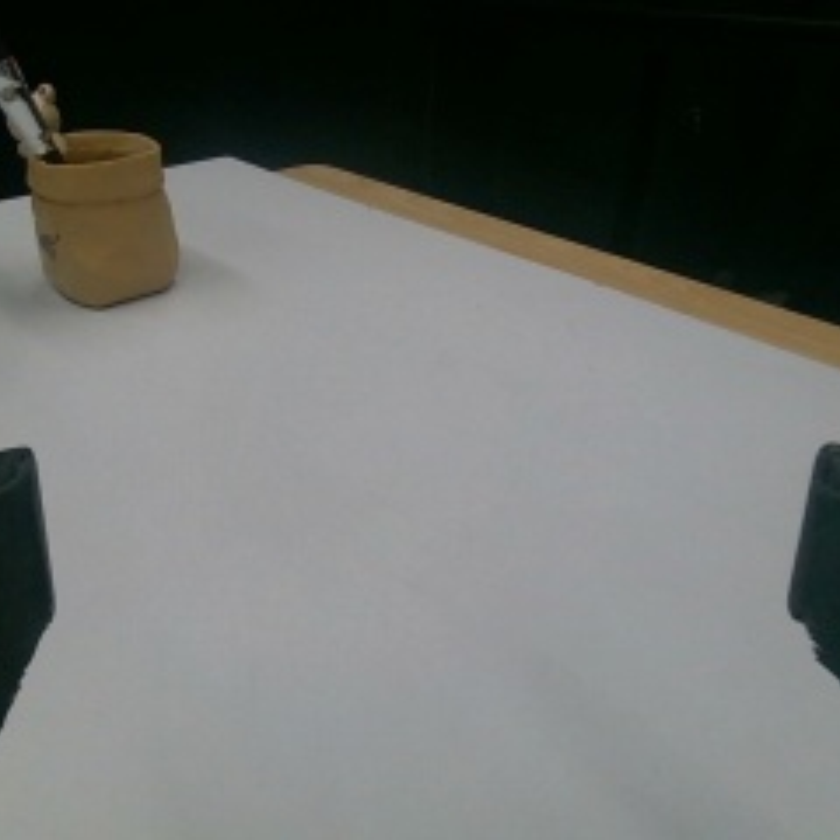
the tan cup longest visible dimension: 3.9 inches
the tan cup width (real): 2.8 inches
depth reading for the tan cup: 15.3 inches
